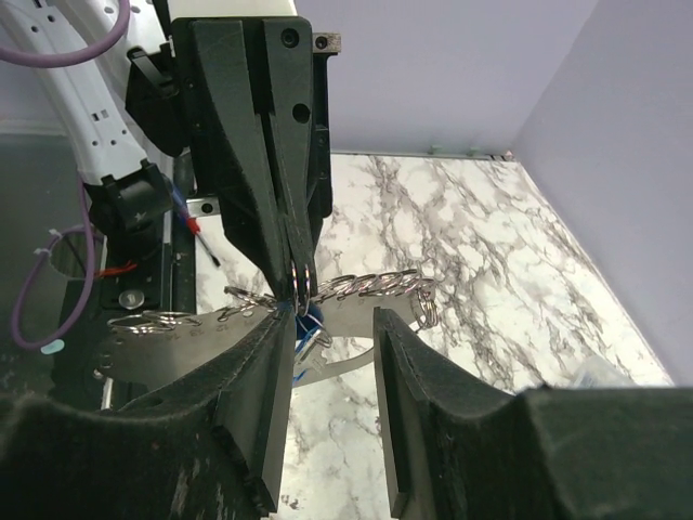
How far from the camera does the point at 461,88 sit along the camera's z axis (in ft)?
2.806

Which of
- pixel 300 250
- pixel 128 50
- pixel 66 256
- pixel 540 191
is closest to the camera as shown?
pixel 300 250

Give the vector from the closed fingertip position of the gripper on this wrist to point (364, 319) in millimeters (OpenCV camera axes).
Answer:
(12, 4, 33)

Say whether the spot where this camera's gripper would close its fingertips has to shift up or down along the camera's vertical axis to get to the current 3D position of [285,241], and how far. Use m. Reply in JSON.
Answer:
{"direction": "up", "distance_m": 0.028}

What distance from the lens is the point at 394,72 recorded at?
79.2cm

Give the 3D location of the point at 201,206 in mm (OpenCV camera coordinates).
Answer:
(-79, -30, 225)

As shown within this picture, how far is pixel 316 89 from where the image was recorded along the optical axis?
0.717 ft

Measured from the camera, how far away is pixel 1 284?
0.520 metres

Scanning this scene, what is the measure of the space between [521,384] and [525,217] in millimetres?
375

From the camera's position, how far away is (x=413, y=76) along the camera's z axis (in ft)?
2.649

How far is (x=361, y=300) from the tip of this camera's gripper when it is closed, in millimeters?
33

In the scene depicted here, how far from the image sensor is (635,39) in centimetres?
71.5

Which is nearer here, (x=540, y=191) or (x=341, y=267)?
(x=341, y=267)

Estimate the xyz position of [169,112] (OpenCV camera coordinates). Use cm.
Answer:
(-12.9, -10.8, 30.1)

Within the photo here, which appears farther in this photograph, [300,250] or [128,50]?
[128,50]

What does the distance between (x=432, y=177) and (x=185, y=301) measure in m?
0.534

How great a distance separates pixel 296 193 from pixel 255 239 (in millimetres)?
37

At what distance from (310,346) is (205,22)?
14.2 centimetres

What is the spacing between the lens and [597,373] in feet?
1.969

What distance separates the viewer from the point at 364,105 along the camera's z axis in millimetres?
833

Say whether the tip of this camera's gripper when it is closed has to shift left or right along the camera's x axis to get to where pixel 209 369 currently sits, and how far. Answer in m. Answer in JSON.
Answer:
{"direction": "left", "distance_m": 0.024}

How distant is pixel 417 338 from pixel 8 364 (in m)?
0.542

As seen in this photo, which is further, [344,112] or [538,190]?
[538,190]

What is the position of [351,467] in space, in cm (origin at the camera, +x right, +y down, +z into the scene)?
(0.2, 23.3, 48.2)

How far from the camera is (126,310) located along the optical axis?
53.4 centimetres

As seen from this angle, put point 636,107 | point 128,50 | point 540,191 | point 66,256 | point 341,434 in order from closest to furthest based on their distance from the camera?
point 128,50, point 341,434, point 66,256, point 636,107, point 540,191

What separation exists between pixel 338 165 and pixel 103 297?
46.5cm
